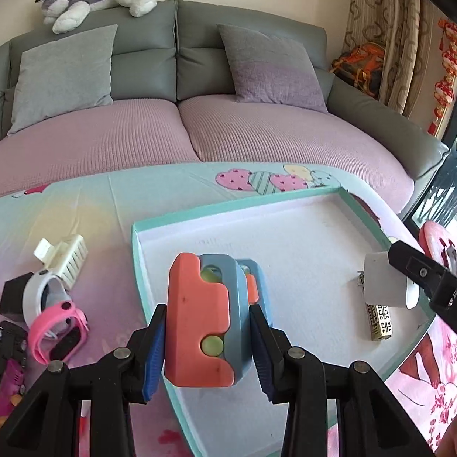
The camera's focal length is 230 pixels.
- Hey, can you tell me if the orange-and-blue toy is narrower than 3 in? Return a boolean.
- true
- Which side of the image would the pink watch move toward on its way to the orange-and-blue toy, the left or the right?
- right
